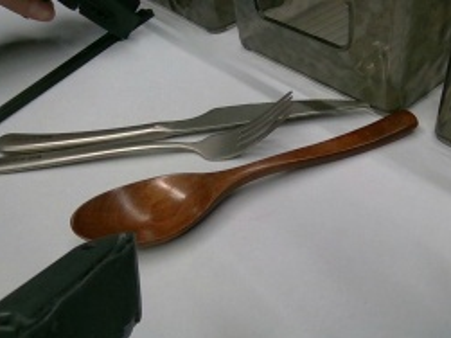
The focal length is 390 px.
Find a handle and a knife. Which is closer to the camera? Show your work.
Handle: pixel (374, 135), depth ≈ 21.1 cm
Knife: pixel (225, 117), depth ≈ 23.6 cm
Depths: 21.1 < 23.6
Answer: handle
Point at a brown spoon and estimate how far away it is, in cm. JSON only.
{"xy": [155, 207], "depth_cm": 18.6}
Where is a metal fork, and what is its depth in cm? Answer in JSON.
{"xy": [223, 146], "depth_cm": 22.1}
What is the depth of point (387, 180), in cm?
19.5
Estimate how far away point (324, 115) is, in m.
0.233
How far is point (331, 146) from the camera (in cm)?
20.8
